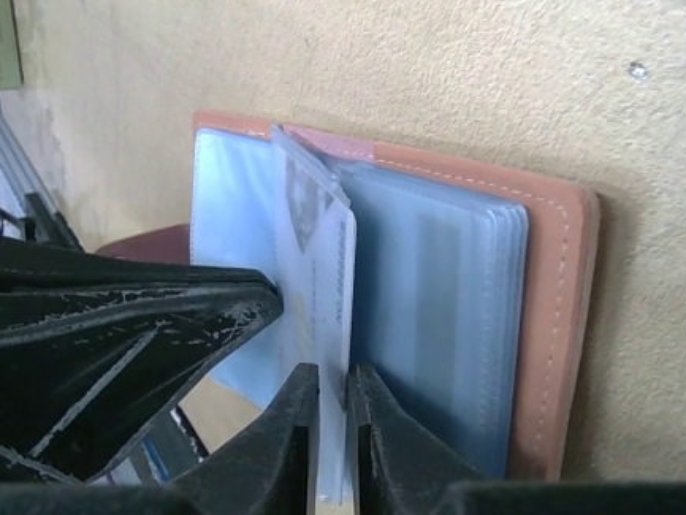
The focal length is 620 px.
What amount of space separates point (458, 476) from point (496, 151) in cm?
6.2

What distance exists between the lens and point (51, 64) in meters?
0.401

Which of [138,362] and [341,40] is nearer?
[341,40]

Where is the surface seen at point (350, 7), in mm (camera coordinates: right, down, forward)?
(2, -56, 144)

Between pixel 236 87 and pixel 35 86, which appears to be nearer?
pixel 236 87

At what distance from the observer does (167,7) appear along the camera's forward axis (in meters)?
0.230

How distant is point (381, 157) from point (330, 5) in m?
0.040

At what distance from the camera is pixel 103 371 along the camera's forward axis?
16.6cm

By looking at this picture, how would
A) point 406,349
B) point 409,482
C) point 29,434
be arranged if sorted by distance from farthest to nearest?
1. point 29,434
2. point 406,349
3. point 409,482

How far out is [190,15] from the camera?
0.215 m

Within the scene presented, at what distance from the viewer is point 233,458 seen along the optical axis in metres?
0.086

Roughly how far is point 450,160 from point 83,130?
0.308 m

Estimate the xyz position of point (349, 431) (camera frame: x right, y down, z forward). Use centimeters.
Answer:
(0.2, 4.3, 15.1)

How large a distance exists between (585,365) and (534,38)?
56 millimetres

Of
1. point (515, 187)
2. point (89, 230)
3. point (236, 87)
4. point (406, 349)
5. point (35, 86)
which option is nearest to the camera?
point (515, 187)

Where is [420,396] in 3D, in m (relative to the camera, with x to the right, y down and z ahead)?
(0.016, 0.029, 0.130)

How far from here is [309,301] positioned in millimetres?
163

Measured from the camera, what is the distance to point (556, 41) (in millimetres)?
102

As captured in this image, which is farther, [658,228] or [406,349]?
[406,349]

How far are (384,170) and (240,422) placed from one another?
0.510 ft

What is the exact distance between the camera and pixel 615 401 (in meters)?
0.104

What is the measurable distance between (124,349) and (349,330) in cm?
6.5

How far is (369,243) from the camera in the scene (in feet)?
0.448
